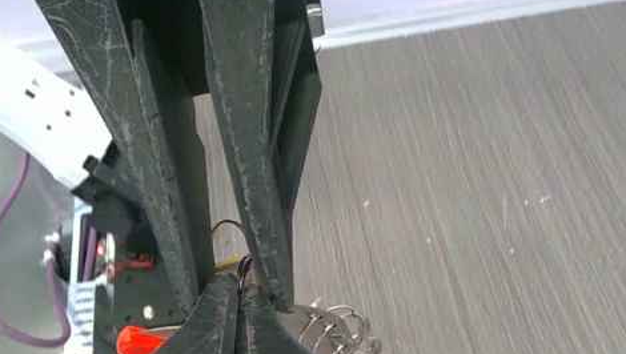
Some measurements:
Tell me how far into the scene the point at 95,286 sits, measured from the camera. 52.3 cm
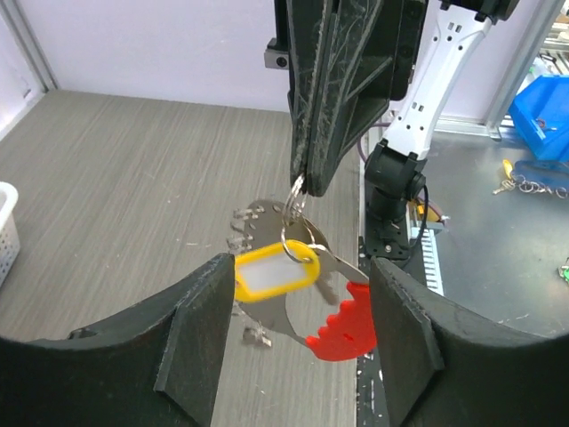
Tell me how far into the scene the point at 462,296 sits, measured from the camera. 56.0 cm
